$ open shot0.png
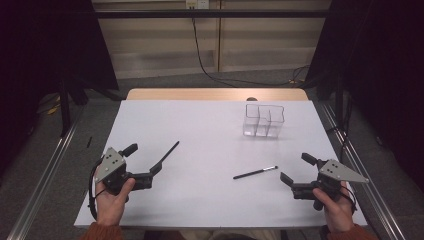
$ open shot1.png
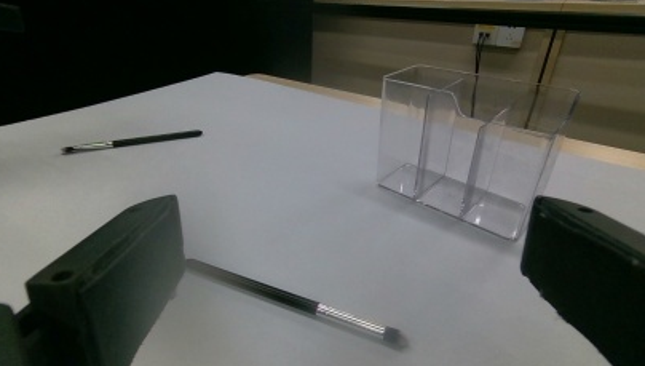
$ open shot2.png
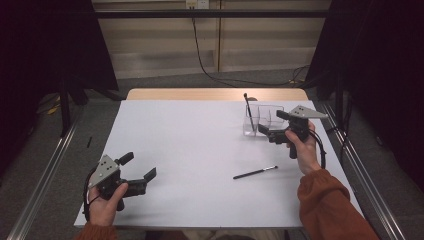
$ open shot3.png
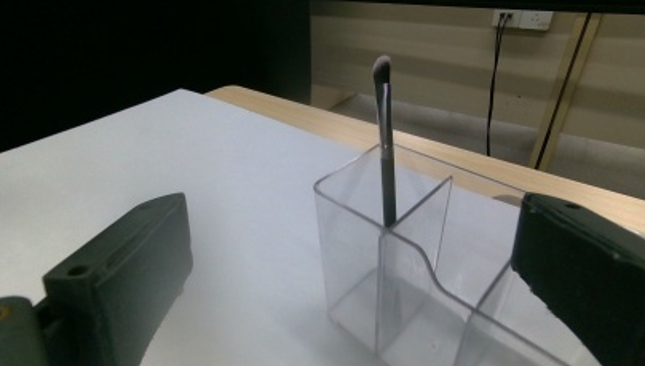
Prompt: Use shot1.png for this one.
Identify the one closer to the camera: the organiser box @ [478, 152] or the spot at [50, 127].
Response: organiser box @ [478, 152]

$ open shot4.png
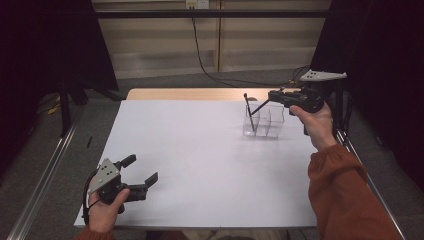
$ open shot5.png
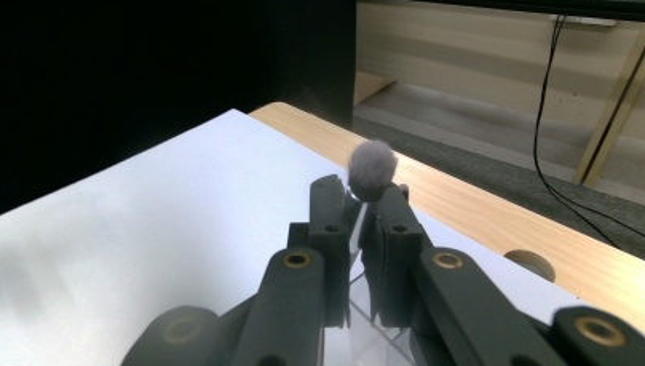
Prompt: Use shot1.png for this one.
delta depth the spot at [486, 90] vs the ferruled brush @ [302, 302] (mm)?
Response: 70

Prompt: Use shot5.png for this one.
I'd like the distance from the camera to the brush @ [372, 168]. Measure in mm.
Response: 73

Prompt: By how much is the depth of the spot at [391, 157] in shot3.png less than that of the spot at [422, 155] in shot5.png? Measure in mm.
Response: 1432

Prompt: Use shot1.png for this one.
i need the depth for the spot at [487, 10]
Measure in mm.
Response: 969

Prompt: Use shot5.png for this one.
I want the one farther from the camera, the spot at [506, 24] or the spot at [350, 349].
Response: spot at [506, 24]

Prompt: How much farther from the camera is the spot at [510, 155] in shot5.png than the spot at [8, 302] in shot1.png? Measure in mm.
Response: 1290

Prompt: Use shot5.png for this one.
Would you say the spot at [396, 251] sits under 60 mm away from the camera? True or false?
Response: false

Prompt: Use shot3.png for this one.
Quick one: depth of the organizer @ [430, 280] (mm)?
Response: 132

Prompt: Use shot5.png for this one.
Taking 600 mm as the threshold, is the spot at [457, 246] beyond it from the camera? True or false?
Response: false

